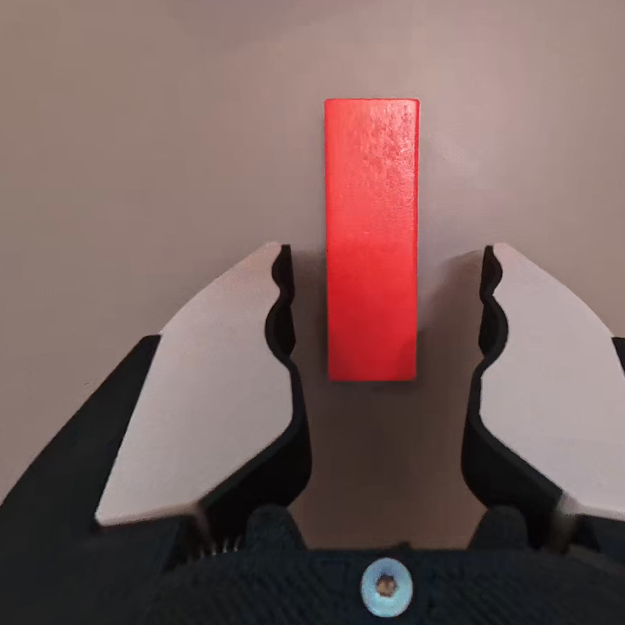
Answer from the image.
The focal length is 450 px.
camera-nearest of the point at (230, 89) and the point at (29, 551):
point at (29, 551)
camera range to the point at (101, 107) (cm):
16
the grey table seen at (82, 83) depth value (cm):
16
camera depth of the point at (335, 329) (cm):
15
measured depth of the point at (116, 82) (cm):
16
